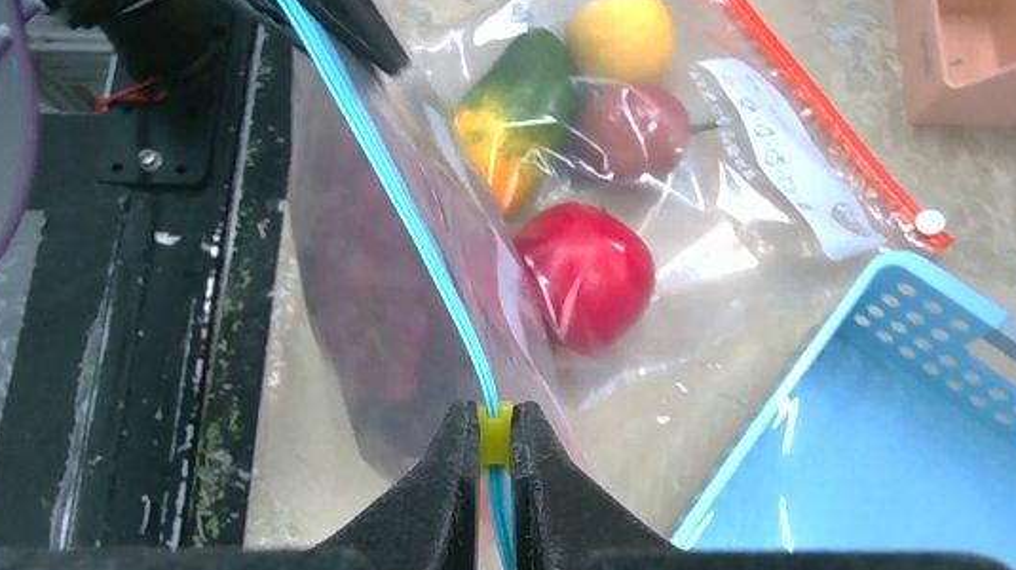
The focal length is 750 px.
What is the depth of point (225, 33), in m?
0.48
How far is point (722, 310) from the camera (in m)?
0.43
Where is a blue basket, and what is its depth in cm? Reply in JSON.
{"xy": [927, 426], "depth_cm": 41.6}
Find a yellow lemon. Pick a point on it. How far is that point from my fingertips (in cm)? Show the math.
Where the fingertips would meet: pixel (497, 416), depth ≈ 15.0 cm
Yellow lemon: pixel (623, 33), depth ≈ 42.2 cm
Forward = object depth - fingertip depth = 42.2 - 15.0 = 27.2 cm
Right of the fingertips ≈ 7.0 cm
Down from the fingertips ≈ -18.8 cm
Distance = sqrt(forward^2 + right^2 + down^2) = sqrt(27.2^2 + 7.0^2 + (-18.8)^2) = 33.8 cm
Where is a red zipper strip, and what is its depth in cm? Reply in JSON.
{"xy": [855, 147], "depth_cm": 46.2}
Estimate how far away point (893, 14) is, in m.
0.49
